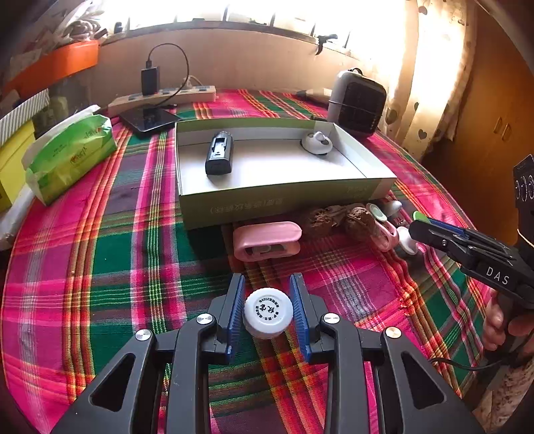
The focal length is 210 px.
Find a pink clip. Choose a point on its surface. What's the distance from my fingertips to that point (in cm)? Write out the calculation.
Where the fingertips would meet: pixel (266, 280), depth: about 13.1 cm
Pink clip: pixel (267, 240), depth: about 13.6 cm
Forward = object depth - fingertip depth = 13.6 - 13.1 = 0.5 cm
Right of the fingertips: about 0.1 cm
Down from the fingertips: about -2.6 cm
Total distance = sqrt(forward^2 + right^2 + down^2) = sqrt(0.5^2 + 0.1^2 + (-2.6)^2) = 2.6 cm
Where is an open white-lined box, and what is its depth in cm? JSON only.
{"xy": [284, 202], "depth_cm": 17.1}
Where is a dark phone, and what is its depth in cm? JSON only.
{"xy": [150, 119], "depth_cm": 27.1}
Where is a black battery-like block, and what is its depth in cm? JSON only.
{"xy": [219, 154], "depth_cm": 19.7}
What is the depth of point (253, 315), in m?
0.099
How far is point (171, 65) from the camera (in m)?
0.391
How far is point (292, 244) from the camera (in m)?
0.154
